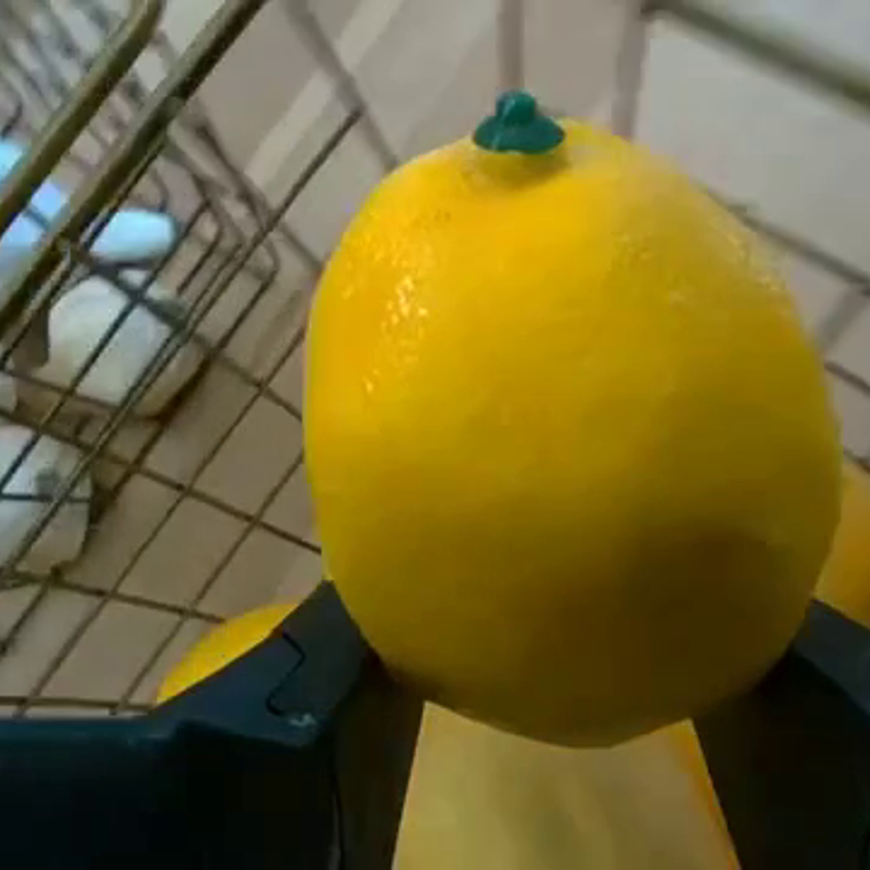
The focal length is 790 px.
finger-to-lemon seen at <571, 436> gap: 50 millimeters.
